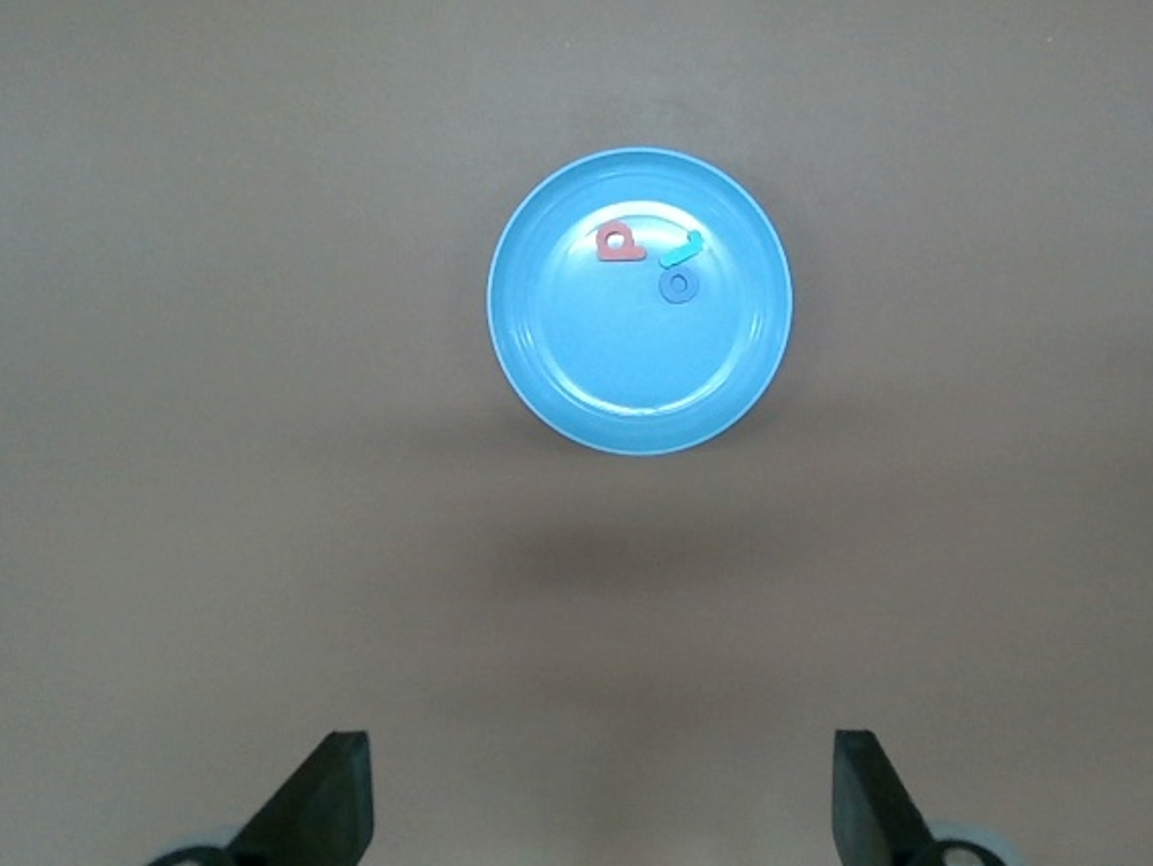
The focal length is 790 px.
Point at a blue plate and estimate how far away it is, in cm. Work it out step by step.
Pixel: (641, 355)
Edge pixels: (640, 149), (640, 453)
Span in the image = 453 − 149 = 304 px
Actual span ≈ 19.6 cm
Depth = focal length × actual span ÷ span in the image = 790 × 19.6 ÷ 304 = 50.9 cm
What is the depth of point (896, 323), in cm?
54.0
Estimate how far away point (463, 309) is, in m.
0.53
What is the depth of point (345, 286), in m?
0.52
